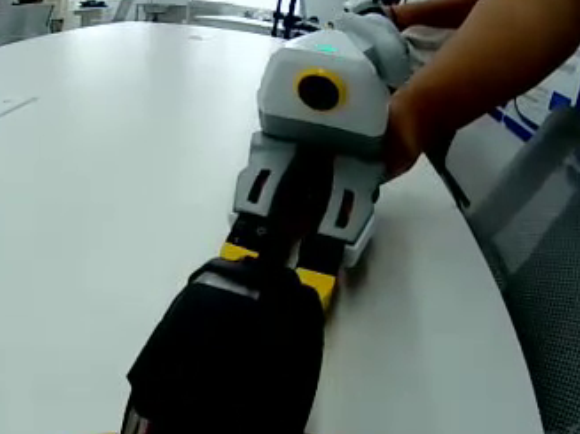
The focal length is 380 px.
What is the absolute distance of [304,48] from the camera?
0.618 feet

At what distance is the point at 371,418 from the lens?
16.1 cm

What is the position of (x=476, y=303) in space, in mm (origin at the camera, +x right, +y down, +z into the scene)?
(150, 62, 266)

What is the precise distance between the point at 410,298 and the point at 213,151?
233mm

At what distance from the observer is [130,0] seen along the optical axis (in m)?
4.585

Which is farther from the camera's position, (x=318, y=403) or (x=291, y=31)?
(x=291, y=31)

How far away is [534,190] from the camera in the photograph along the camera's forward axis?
0.339 meters

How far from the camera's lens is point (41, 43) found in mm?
856

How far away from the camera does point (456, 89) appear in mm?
283

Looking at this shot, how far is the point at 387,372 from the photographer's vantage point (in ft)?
0.616

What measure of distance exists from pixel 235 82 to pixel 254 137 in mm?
467

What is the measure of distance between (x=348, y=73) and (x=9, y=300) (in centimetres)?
21.8

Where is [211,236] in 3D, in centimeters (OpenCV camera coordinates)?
(-5.2, 1.3, 24.8)

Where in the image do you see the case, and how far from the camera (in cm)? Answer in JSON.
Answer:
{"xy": [219, 403], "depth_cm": 7.2}

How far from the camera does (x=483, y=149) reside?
226.0cm

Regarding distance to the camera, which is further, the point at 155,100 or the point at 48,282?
the point at 155,100

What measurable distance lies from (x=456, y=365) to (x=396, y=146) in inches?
5.98

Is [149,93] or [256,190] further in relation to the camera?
[149,93]
